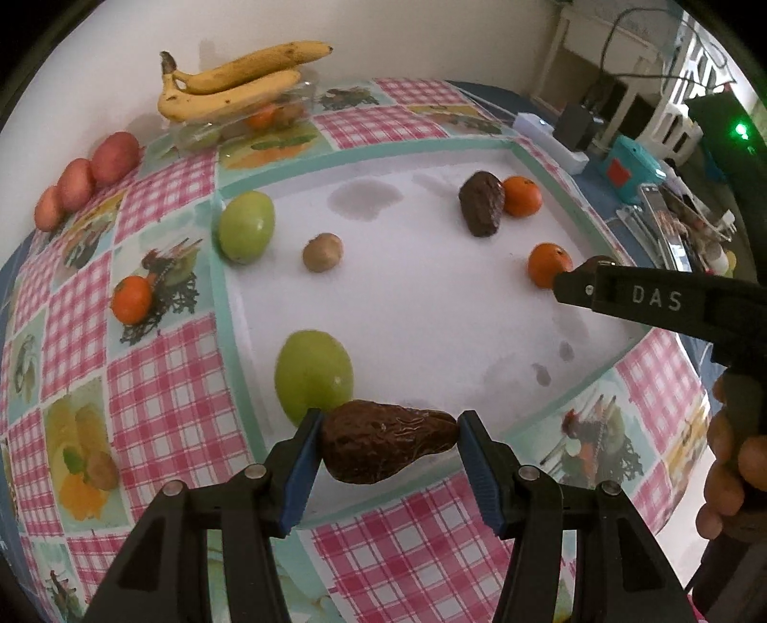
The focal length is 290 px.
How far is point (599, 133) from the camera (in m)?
0.354
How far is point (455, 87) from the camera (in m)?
0.357
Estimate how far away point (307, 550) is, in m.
0.124
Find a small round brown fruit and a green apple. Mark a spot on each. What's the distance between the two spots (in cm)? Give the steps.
Small round brown fruit: at (323, 251), depth ≈ 17.1 cm
Green apple: at (312, 371), depth ≈ 12.8 cm
Offset in the image plane ≈ 6.7 cm
Depth offset = 17.1 − 12.8 = 4.3 cm
Total distance = √(offset in the image plane² + depth offset²) = √(6.7² + 4.3²) = 8.0 cm
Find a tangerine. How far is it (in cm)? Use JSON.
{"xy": [547, 260], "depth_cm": 18.0}
